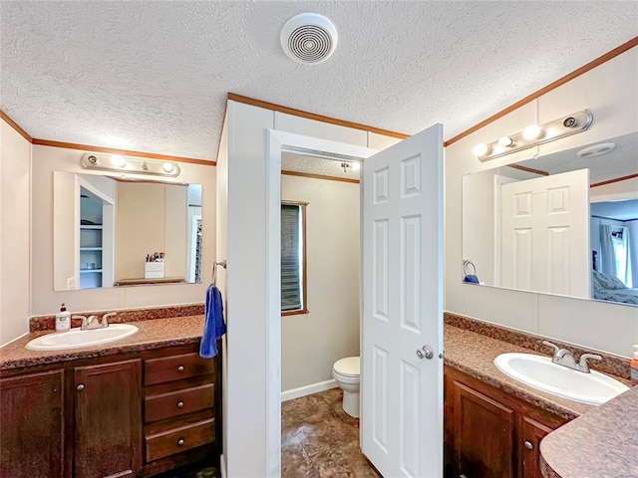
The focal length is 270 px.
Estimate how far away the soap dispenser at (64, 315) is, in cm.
191.6
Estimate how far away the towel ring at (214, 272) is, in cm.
221.9
